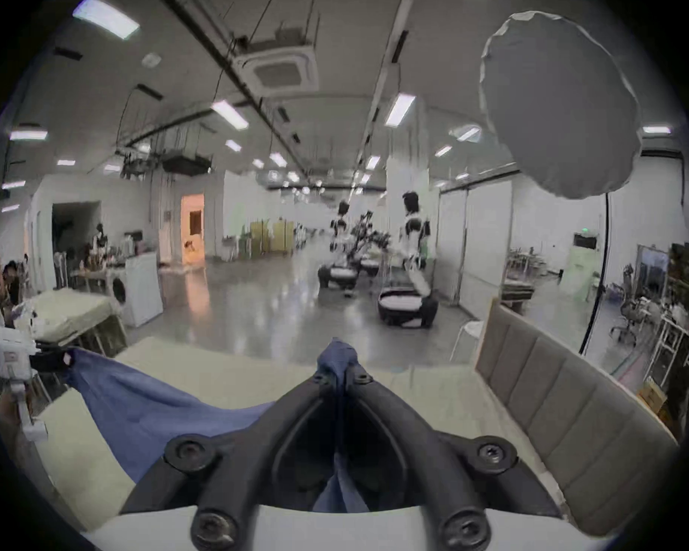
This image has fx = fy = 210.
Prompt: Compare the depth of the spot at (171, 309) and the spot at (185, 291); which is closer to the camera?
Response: spot at (171, 309)

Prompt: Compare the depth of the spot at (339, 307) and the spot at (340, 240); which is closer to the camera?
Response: spot at (339, 307)

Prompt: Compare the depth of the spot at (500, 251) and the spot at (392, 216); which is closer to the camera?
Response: spot at (500, 251)

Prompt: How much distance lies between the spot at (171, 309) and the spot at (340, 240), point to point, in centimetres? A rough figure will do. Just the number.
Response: 302

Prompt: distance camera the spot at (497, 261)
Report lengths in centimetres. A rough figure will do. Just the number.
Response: 207

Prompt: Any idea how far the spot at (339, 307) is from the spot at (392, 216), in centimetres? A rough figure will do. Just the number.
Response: 349

